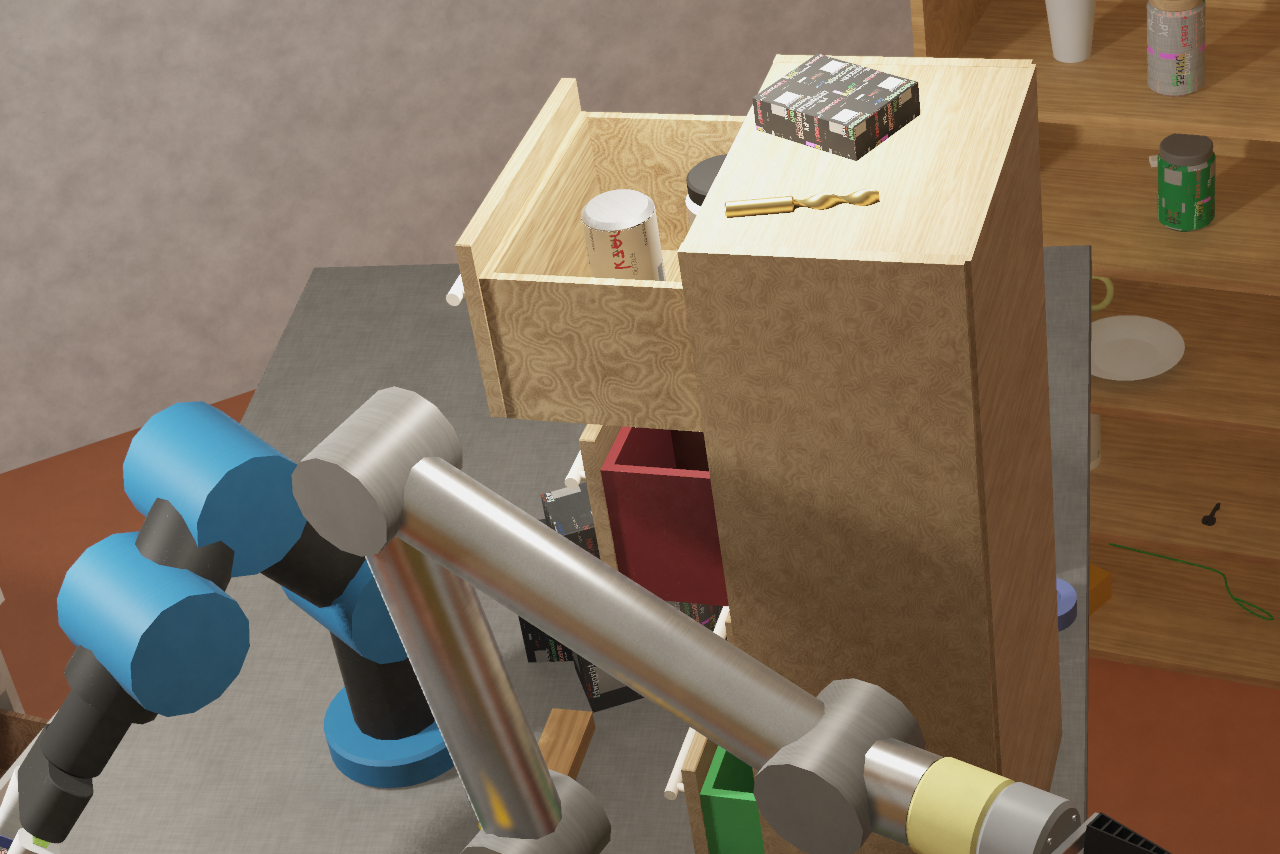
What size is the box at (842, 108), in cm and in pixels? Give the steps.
Real size: about 10.1 cm
Edge pixels: (767, 87), (903, 126)
Size in pixels = sqrt((903 - 767)^2 + (126 - 87)^2) = 141 px
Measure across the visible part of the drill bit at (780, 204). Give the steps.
Real size: about 10.3 cm
Edge pixels: (725, 209), (878, 196)
Size in pixels = sqrt((878 - 725)^2 + (209 - 196)^2) = 154 px
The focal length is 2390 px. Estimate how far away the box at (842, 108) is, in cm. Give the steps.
Distance from the camera = focal length * real size / size in pixels = 2390 * 10.1 / 141 = 171.2 cm
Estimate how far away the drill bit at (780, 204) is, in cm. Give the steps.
Distance from the camera = focal length * real size / size in pixels = 2390 * 10.3 / 154 = 159.9 cm
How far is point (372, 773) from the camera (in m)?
2.159
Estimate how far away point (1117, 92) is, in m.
3.033
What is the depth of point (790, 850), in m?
1.906
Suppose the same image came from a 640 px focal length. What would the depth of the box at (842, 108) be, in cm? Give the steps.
Distance from the camera = focal length * real size / size in pixels = 640 * 10.1 / 141 = 45.8 cm
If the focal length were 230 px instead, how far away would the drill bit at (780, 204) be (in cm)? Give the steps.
Distance from the camera = focal length * real size / size in pixels = 230 * 10.3 / 154 = 15.4 cm
